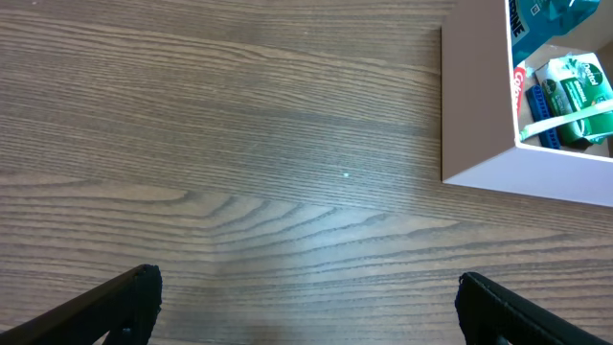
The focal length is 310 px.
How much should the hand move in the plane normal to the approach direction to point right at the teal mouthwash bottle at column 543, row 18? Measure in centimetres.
17.0 cm to the right, 7.5 cm up
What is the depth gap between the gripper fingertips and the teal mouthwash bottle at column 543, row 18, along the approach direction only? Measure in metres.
0.177 m
